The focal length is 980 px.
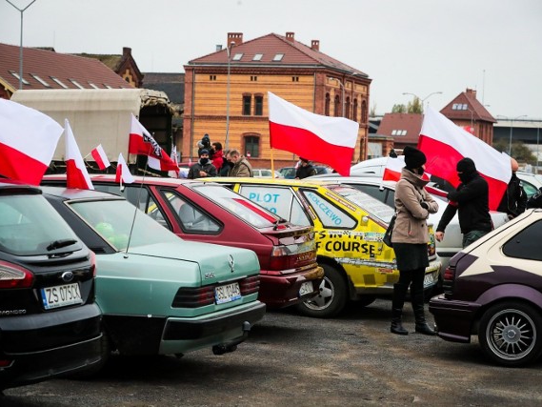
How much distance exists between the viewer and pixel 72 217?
7.71 m

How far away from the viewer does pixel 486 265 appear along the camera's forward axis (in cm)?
915

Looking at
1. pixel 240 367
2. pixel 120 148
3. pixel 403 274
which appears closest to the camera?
pixel 240 367

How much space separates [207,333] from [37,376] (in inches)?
69.8

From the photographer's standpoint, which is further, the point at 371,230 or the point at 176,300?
the point at 371,230

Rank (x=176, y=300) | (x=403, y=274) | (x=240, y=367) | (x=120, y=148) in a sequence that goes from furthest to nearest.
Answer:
1. (x=120, y=148)
2. (x=403, y=274)
3. (x=240, y=367)
4. (x=176, y=300)

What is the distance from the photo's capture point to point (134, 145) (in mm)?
11921

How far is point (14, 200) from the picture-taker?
6.21 meters

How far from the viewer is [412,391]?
7848mm

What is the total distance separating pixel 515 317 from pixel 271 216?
2760mm

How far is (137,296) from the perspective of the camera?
7300 mm

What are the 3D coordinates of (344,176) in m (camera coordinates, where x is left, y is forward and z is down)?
(-1.14, 15.24, -0.42)

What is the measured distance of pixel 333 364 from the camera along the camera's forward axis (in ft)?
29.0

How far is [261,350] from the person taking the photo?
9484 millimetres

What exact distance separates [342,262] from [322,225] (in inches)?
20.2

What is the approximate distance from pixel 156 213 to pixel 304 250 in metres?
1.59

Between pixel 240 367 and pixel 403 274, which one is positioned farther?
pixel 403 274

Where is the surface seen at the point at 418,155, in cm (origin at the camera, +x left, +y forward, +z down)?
(-160, 1058, -52)

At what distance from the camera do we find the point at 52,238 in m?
6.25

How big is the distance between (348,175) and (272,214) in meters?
4.66

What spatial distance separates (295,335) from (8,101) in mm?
3836

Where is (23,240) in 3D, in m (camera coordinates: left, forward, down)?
(1.51, 5.96, 0.23)
